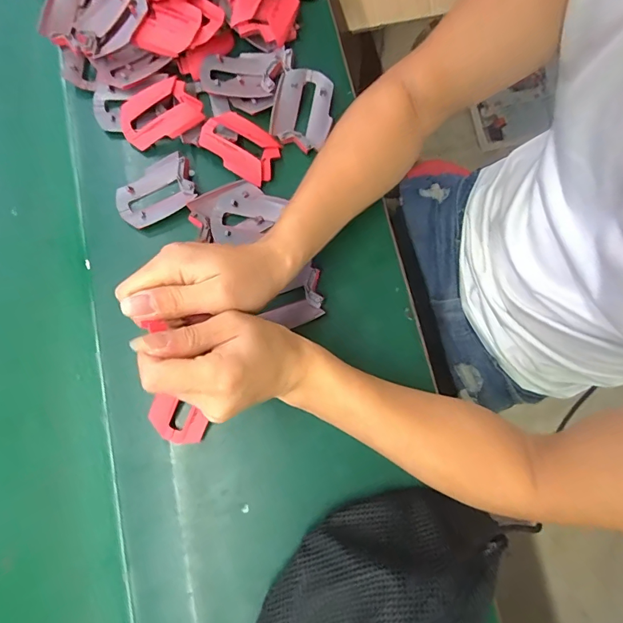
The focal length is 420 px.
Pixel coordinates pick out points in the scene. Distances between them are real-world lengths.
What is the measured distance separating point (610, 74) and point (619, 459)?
0.232 m

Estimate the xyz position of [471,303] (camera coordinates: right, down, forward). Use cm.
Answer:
(18.9, -1.0, 49.3)

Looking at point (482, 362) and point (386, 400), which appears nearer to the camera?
point (386, 400)

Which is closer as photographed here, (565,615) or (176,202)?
(176,202)

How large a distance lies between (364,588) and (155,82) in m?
0.497

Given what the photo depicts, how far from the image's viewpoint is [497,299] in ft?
1.485

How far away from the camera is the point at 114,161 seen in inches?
16.97

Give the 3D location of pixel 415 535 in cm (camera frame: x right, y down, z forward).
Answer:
(8.3, 17.9, 33.4)

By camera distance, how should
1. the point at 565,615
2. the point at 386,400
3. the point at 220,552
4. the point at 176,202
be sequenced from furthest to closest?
the point at 565,615 > the point at 176,202 > the point at 220,552 > the point at 386,400

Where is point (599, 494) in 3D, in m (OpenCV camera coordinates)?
(0.188, 0.119, 0.273)

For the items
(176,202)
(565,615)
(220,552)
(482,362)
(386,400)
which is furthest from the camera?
(565,615)

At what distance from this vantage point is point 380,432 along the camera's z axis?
322mm

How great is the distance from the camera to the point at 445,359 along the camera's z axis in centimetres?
53.3

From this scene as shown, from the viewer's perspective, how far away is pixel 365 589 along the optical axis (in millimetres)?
309

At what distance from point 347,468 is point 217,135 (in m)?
0.344

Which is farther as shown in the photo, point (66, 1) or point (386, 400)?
point (66, 1)

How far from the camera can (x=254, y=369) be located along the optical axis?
0.880ft

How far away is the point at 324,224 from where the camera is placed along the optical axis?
35.2 centimetres

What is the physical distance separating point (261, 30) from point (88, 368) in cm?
38.2

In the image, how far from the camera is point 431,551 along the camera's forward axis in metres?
0.322

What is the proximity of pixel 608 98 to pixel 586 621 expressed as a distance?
3.946ft

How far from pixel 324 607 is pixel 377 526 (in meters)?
0.069

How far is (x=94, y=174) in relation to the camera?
0.426 metres
